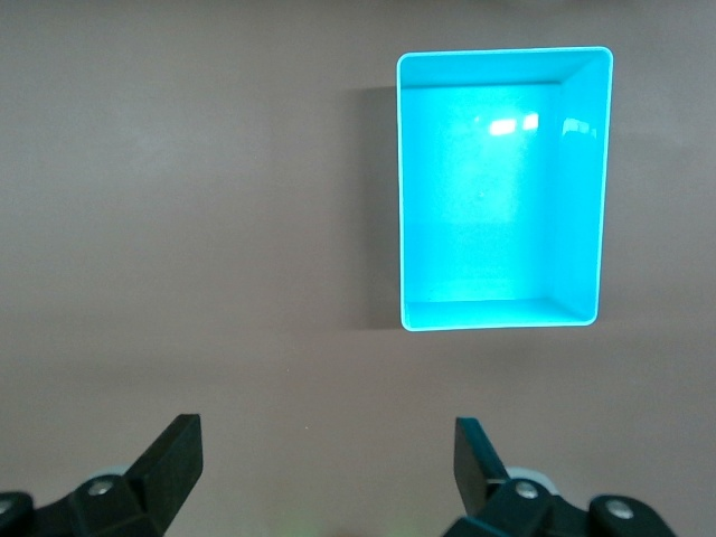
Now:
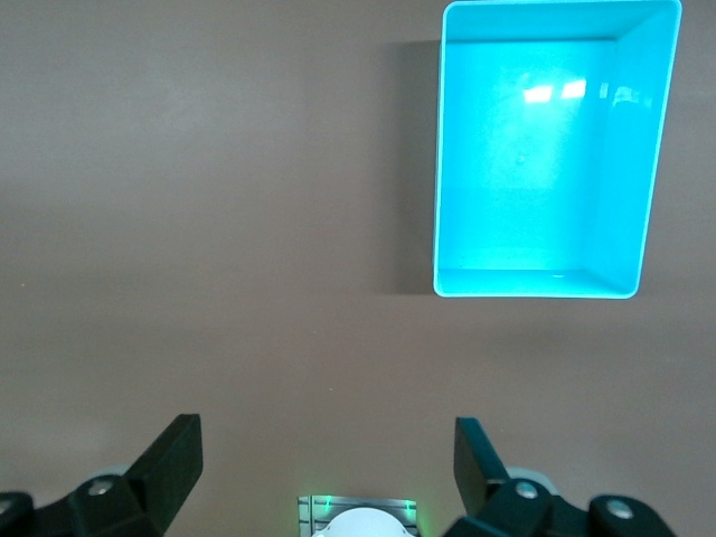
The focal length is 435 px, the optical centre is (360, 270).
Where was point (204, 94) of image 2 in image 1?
[171, 141]
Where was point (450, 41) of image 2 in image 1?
[405, 87]
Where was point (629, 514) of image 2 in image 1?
on the gripper
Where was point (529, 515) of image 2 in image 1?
on the gripper
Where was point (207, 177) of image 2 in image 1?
[176, 221]
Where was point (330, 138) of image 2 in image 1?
[296, 180]
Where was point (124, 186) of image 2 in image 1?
[92, 232]
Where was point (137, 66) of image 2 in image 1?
[104, 116]
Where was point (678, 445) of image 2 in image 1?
[651, 467]
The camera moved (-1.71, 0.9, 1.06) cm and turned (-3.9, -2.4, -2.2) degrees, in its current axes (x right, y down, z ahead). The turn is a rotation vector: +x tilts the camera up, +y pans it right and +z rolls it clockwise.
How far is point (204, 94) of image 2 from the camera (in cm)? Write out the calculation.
Same point in image 1: (171, 141)
Lens distortion: small
Corrected for the turn = (171, 141) rotated by (3.9, 2.4, 2.2) degrees = (194, 104)
Shift in x = 194 - 204 = -10 px
Pixels from centre = 194 - 360 = -166 px
Depth = (focal length * move right - pixels from centre * move ahead) / shift = (435 * (-1.71) - (-166) * 1.06) / (-10) = (-743.85 - (-175.96)) / (-10) = -567.89 / (-10) = 56.8 cm
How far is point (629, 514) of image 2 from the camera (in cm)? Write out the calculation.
Same point in image 1: it moves with the camera, so can't triangulate
Depth by eye ≈ 9.2 cm
